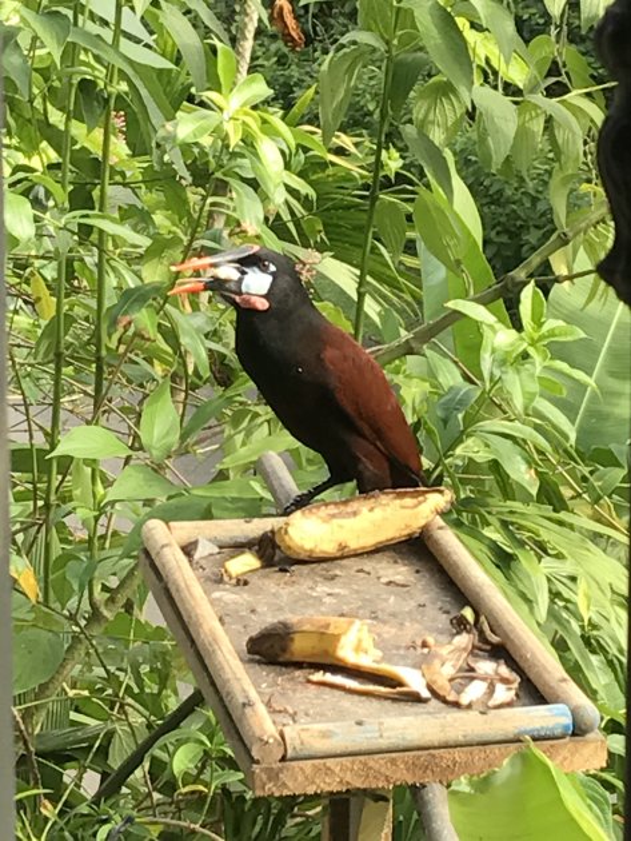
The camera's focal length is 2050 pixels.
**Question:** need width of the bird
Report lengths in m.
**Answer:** ~0.13 m

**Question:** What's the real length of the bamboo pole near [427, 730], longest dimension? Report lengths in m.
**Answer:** ~0.26 m

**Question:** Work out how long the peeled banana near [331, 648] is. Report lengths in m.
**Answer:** ~0.16 m

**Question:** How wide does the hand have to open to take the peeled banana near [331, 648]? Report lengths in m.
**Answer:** ~0.05 m

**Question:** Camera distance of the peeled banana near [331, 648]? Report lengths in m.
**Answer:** ~1.90 m

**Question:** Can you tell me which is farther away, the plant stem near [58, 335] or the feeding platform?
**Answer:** the plant stem

